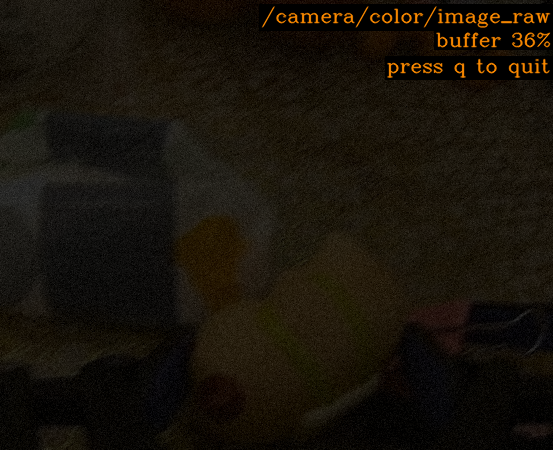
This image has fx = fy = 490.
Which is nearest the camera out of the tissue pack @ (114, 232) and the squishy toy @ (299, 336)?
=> The squishy toy.
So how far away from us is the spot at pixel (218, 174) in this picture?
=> 15.8 cm.
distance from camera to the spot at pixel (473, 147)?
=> 33.2 cm.
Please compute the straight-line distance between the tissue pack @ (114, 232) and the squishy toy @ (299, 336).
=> 6.8 cm.
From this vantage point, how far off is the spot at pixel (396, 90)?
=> 36.3 cm.
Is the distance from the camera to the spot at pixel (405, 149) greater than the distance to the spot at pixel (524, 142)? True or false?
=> False.
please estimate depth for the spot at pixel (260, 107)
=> 29.8 cm.
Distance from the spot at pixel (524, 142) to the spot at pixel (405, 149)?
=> 13.3 cm.
